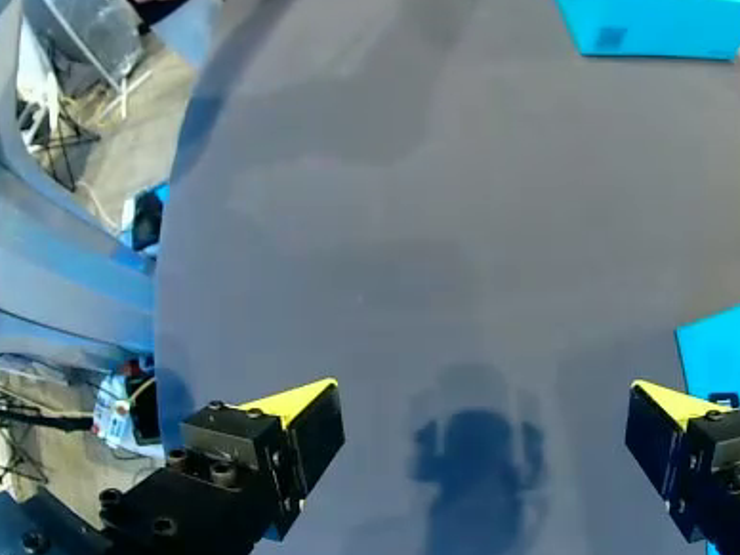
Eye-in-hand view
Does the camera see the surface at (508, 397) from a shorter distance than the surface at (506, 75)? yes
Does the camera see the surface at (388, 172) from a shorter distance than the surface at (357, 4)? yes
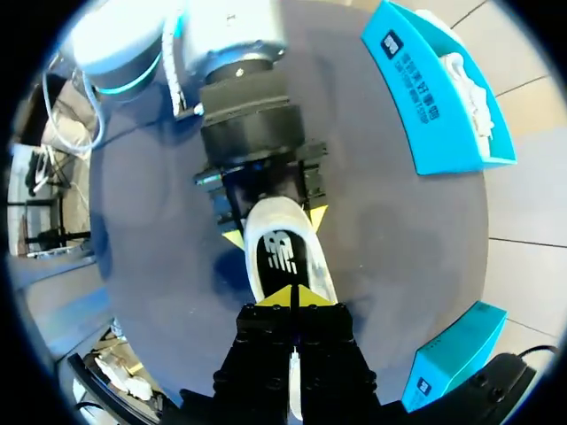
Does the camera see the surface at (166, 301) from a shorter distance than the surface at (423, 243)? yes
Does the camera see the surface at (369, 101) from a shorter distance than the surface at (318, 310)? no
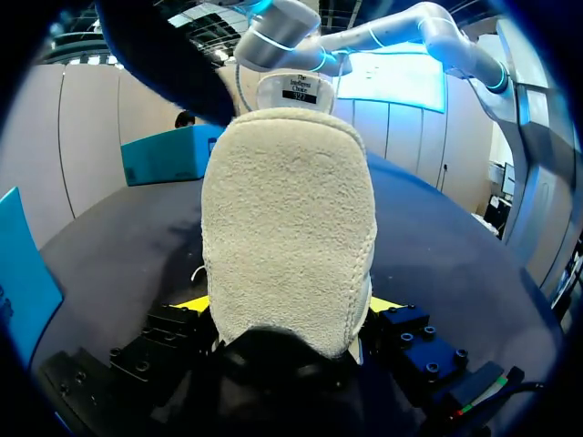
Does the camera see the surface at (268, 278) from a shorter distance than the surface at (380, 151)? yes
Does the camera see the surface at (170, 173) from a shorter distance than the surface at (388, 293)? no
